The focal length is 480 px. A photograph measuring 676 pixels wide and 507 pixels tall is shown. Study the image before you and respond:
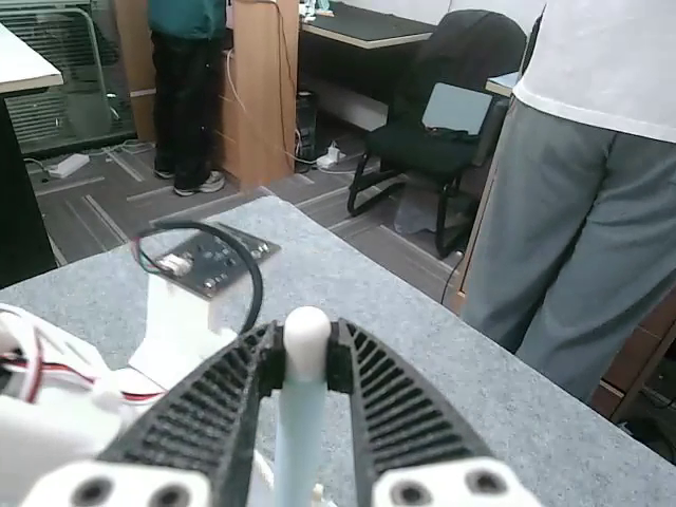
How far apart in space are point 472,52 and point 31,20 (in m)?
1.833

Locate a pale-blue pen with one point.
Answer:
(301, 433)

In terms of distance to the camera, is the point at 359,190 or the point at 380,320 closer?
the point at 380,320

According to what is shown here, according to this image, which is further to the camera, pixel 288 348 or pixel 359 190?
pixel 359 190

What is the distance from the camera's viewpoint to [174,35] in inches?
71.58

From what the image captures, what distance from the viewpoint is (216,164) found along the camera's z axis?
2.285 metres

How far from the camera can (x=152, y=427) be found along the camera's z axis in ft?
0.278

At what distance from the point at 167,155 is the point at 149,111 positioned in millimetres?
410

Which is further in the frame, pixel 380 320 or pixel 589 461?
pixel 380 320

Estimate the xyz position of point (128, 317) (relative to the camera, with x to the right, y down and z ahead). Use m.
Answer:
(-0.241, 0.082, 0.566)

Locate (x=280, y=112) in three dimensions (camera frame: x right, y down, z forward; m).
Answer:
(-0.231, -0.599, 2.117)

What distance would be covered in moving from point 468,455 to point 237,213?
698mm

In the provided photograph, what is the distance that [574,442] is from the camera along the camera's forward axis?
476 mm

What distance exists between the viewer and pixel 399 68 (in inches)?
87.03

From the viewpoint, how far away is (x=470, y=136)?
5.860 feet

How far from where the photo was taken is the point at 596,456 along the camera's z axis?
46.5 centimetres

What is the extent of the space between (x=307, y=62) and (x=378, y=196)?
91.1 centimetres

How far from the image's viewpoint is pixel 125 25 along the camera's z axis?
2.161 metres
